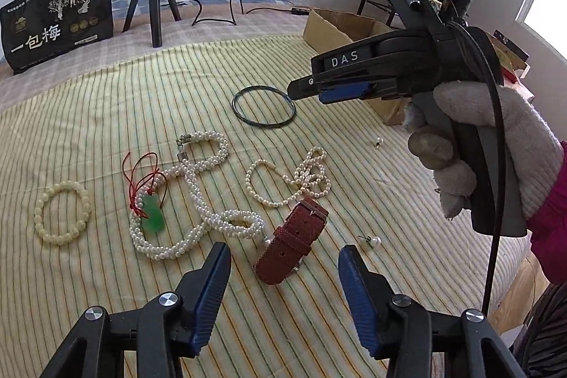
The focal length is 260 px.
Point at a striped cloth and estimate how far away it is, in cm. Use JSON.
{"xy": [284, 377], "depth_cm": 12.7}
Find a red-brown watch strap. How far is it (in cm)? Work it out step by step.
Pixel: (294, 238)
Edges: (275, 229), (305, 255)
Span in the image = √((305 - 275)² + (255 - 229)²) = 40 px
Real span ≈ 2.1 cm
Distance = focal length × real span / span in the image = 260 × 2.1 / 40 = 13.7 cm
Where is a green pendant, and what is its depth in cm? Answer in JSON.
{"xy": [153, 224], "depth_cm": 17.0}
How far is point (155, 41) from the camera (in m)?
0.35
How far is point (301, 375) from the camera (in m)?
0.13
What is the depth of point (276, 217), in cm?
19.6
